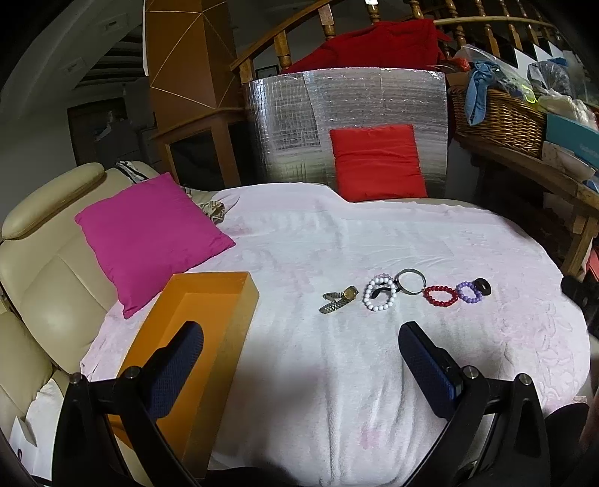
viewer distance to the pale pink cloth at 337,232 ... 24.9 in.
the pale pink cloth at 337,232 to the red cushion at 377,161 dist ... 19.6 in.
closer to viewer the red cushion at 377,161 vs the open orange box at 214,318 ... The open orange box.
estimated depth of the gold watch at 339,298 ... 16.8 in.
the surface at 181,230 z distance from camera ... 23.2 in.
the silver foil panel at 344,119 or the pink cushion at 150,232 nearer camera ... The pink cushion.
